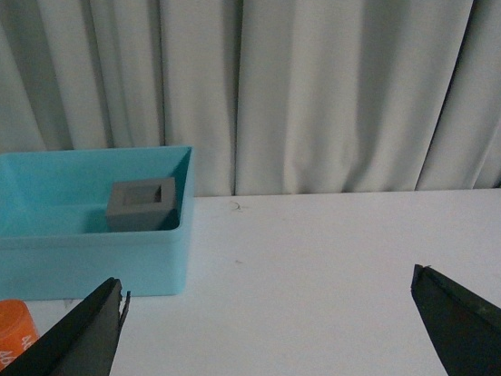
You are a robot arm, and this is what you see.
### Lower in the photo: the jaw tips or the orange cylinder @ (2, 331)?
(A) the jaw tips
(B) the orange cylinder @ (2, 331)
B

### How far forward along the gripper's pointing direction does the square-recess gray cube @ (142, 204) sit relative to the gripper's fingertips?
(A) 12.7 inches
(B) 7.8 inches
A

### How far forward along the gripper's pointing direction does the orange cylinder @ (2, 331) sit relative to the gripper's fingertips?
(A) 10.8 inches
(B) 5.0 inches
B

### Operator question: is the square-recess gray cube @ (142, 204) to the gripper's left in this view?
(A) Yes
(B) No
A

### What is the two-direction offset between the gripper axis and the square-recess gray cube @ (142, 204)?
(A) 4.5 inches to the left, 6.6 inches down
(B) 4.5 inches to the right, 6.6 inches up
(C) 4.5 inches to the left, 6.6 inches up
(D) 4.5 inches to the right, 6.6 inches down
A

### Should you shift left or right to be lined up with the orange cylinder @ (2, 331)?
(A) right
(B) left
B

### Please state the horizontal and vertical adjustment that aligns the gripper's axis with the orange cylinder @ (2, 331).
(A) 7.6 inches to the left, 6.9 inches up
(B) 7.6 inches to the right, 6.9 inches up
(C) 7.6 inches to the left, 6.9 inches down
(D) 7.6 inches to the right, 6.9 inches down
C

